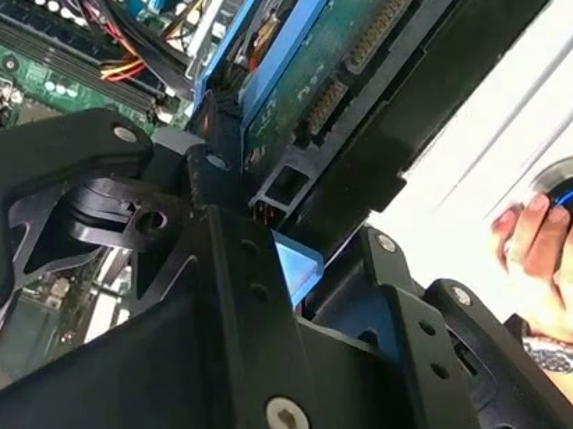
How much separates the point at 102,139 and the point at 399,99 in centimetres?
5.8

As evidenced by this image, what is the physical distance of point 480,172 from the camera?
0.454 metres

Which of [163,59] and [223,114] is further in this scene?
[163,59]

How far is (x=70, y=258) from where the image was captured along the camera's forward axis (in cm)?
10.2

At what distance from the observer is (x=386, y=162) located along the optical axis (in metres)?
0.117

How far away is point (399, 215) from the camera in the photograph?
47.2 cm

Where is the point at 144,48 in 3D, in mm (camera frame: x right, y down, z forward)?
(-78, -91, 292)

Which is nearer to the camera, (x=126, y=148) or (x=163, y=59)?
(x=126, y=148)

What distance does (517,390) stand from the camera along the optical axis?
103 millimetres

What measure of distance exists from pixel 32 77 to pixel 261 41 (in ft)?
0.880

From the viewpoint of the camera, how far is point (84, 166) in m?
0.093

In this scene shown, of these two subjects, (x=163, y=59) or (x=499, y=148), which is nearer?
(x=163, y=59)

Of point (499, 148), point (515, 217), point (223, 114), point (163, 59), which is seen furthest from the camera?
point (515, 217)

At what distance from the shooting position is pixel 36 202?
0.275 feet

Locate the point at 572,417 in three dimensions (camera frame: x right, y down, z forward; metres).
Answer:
(0.047, 0.034, 0.099)

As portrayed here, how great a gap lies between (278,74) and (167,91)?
236mm

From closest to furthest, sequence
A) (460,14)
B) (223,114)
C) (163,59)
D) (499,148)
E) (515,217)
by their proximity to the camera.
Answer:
(460,14) → (223,114) → (163,59) → (499,148) → (515,217)

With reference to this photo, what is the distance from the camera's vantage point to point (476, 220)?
48.1 centimetres

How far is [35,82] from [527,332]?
0.462 metres

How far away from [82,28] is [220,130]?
258mm

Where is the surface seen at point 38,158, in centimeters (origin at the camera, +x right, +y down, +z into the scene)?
(-4.0, -0.9, 8.6)

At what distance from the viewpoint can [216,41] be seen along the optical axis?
233mm
